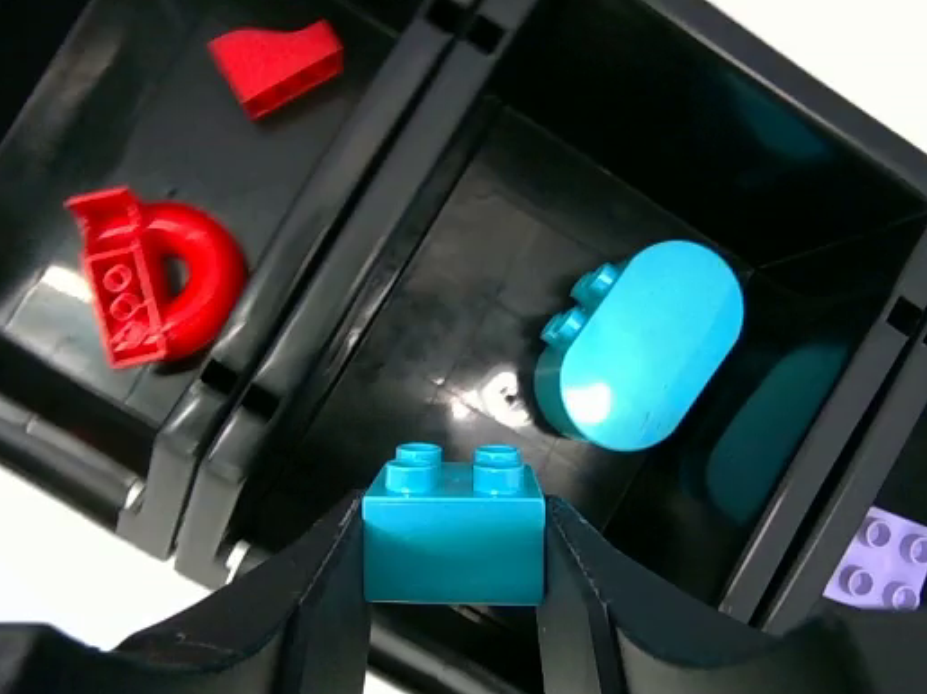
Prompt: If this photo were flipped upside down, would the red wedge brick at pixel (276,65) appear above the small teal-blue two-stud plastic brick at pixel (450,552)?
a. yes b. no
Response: b

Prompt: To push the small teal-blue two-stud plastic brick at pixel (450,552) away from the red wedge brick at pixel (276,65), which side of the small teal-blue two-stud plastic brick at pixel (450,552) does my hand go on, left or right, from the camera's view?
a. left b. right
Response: a

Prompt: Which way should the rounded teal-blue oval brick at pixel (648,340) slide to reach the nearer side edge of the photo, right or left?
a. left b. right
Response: b

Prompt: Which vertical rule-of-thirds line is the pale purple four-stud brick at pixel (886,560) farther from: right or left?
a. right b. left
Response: b

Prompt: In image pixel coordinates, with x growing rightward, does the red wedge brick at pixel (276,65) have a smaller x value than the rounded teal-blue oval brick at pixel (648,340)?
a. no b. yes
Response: b

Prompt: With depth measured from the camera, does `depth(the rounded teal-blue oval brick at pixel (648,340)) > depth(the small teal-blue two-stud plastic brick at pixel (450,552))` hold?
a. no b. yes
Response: b

